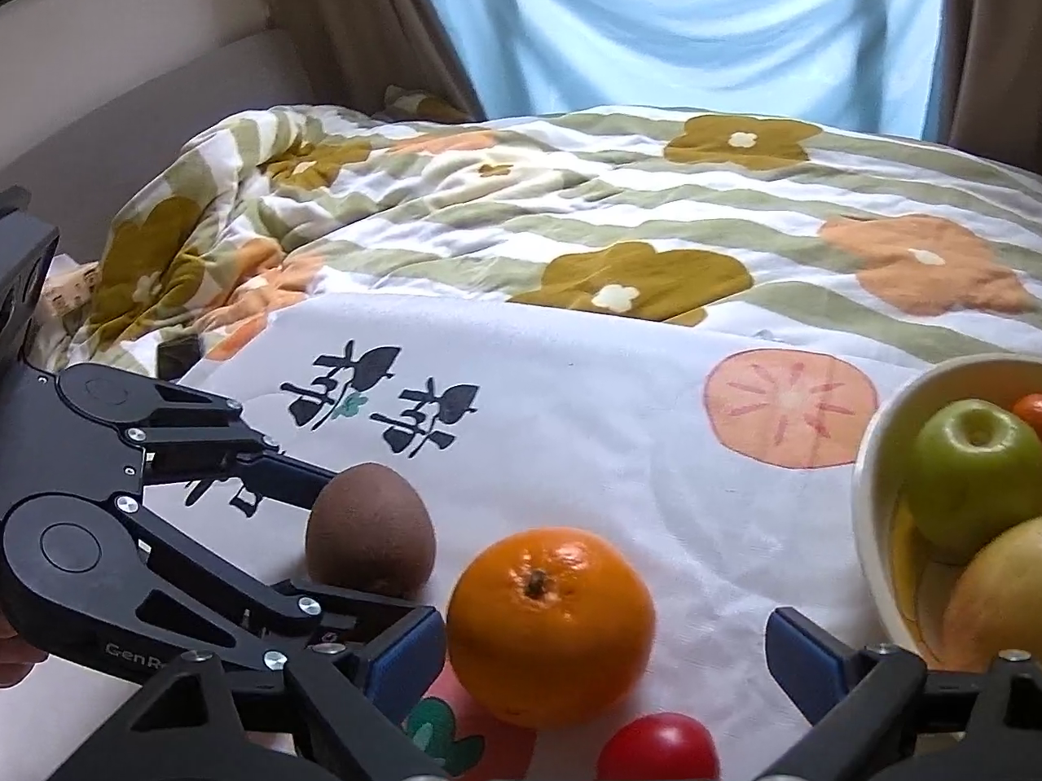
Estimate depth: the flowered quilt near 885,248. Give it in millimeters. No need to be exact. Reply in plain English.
The flowered quilt near 885,248 sits about 683 millimetres away.
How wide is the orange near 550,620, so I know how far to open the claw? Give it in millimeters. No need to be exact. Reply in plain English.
Probably around 59 millimetres.
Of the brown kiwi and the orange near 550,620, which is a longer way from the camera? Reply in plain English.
It's the brown kiwi.
